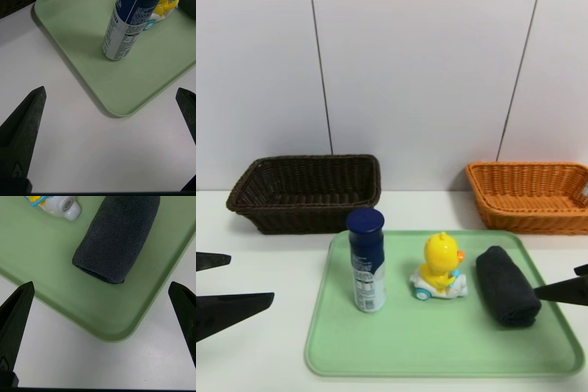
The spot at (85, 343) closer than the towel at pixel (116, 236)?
no
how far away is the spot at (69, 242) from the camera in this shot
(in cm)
24.2
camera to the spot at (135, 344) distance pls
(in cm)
23.5
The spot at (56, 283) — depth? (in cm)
24.7
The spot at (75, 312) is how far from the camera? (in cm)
24.4
